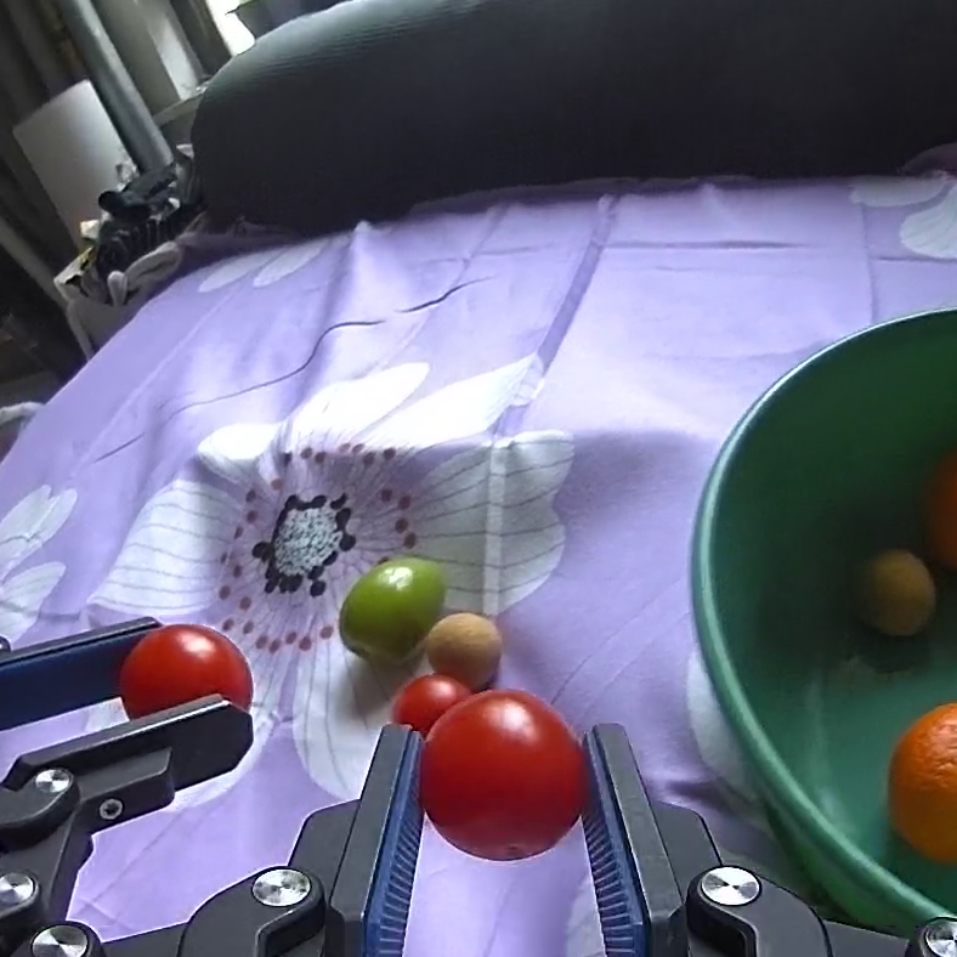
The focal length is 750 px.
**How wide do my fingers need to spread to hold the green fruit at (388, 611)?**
approximately 3.1 centimetres

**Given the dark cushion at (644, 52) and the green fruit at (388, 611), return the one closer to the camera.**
the green fruit

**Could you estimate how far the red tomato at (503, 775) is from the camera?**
approximately 10.8 centimetres

